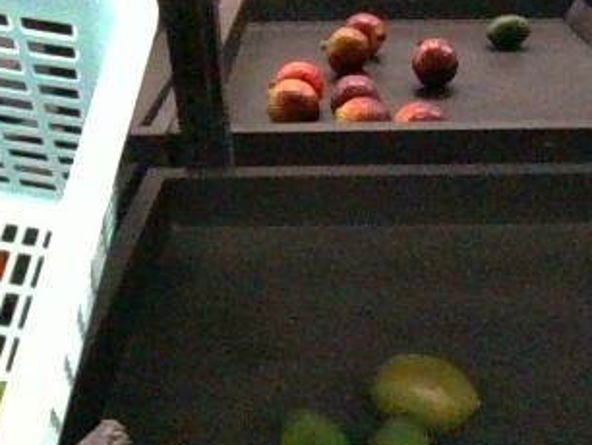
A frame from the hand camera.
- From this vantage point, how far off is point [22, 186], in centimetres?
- 50.7 centimetres.
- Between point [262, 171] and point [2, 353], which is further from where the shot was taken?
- Point [262, 171].
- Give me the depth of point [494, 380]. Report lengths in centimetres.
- 69.0 centimetres.
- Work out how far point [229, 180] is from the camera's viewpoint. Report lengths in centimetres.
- 89.8 centimetres.
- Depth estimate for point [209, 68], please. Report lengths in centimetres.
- 85.7 centimetres.
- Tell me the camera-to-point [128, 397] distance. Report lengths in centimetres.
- 66.5 centimetres.
